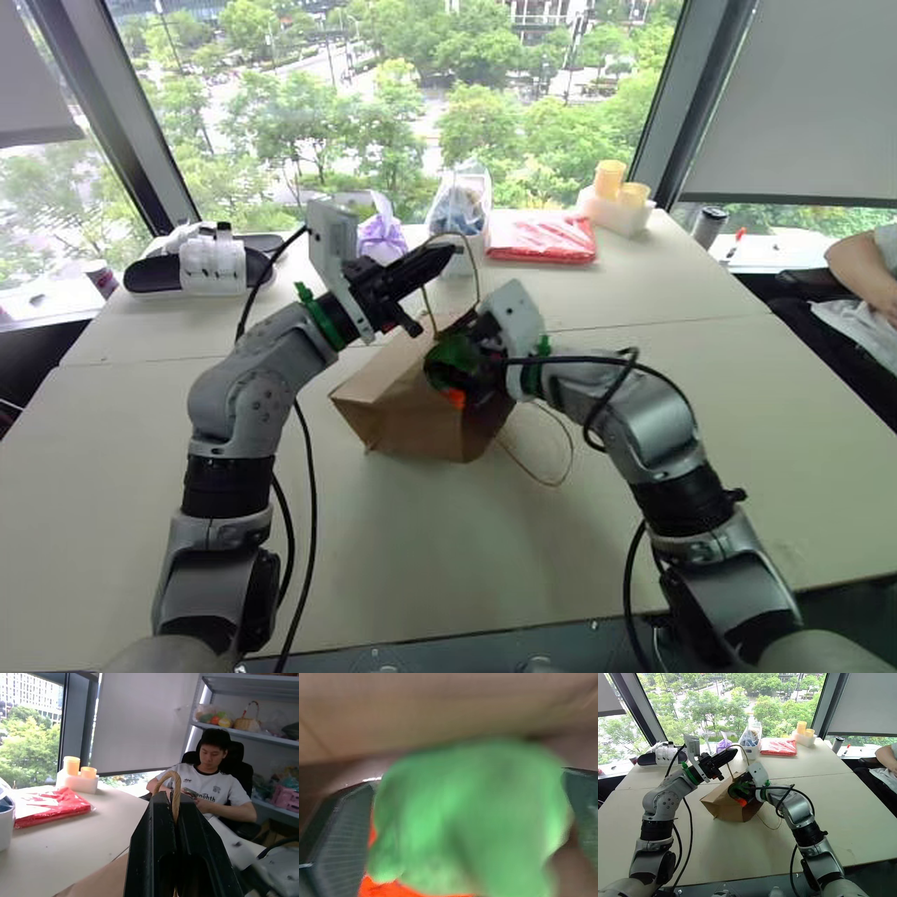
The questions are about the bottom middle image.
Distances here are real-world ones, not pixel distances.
Query: dist the spot at (356, 809) to the spot at (331, 859)?
Result: 0.021 m
Query: the depth at the spot at (307, 830)?
Result: 0.073 m
Query: If you measured straight from the spot at (337, 882) to the spot at (307, 830) with a ruler, what would you get?
Result: 0.015 m
Query: Let me know the depth of the spot at (590, 826).
Result: 0.088 m
Query: Work out how far the spot at (340, 891) is from the camera's viewpoint.
Result: 0.074 m
Query: How far off is the spot at (590, 826) from the spot at (303, 871)?
Result: 0.080 m
